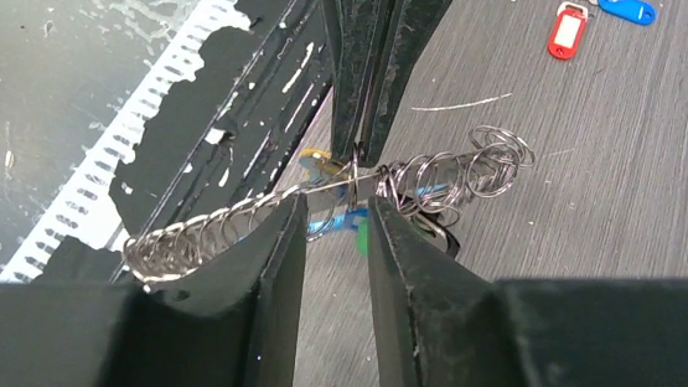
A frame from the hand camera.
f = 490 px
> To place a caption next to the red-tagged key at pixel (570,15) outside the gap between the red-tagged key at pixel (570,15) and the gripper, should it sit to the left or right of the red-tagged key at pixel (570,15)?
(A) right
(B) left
A
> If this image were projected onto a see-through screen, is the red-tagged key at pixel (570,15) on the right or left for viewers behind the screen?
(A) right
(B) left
B
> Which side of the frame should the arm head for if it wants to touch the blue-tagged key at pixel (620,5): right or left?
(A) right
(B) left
A
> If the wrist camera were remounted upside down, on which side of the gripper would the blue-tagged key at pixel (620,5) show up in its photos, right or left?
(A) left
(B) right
A
